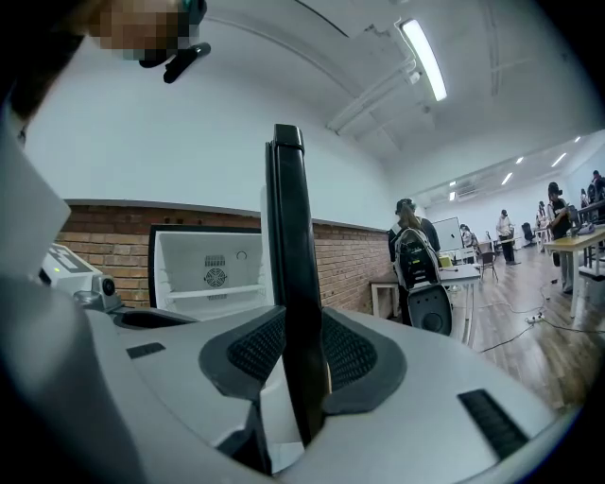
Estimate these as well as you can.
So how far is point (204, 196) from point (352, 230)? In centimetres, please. ~147.1 cm
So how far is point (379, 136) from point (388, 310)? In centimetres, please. ~288.5 cm
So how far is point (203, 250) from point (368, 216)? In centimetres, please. ~172.8 cm
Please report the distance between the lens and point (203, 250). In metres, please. ~0.545 m
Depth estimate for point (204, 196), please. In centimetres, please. ~67.5 cm
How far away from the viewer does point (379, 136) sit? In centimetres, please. ~206.4 cm
